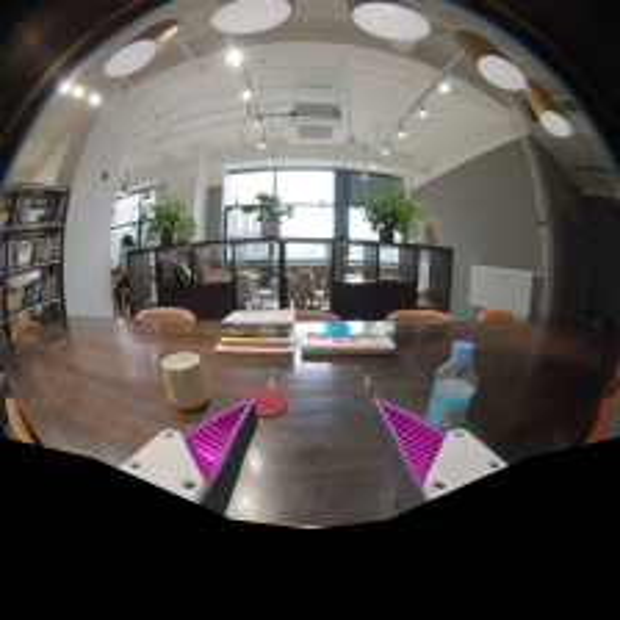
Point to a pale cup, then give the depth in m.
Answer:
[184, 380], 0.383 m

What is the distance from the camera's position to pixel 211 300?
1.82 meters

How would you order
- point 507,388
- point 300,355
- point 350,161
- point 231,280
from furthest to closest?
point 350,161
point 231,280
point 300,355
point 507,388

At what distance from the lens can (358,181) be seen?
5.90m

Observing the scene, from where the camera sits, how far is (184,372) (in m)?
0.38

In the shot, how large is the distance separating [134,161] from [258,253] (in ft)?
15.40

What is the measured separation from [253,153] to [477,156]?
5261 mm

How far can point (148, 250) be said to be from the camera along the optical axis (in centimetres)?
177.8

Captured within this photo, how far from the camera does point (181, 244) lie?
1.77 metres

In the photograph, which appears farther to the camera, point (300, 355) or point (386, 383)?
point (300, 355)

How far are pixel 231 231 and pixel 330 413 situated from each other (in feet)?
21.07

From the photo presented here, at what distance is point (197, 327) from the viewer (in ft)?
3.09

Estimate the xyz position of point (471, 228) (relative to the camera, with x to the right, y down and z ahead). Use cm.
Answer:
(295.9, -148.6, 353.0)

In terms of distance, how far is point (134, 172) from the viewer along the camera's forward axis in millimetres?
4642

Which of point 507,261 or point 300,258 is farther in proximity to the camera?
point 300,258

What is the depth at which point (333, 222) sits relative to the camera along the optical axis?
6.07 meters

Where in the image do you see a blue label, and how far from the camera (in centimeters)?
[449,408], 26.8 centimeters

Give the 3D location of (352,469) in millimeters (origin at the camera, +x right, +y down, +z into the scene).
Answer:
(58, 220, 276)

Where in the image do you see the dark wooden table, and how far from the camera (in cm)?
(333, 388), 50.5 cm

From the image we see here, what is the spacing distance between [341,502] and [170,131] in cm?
621.9
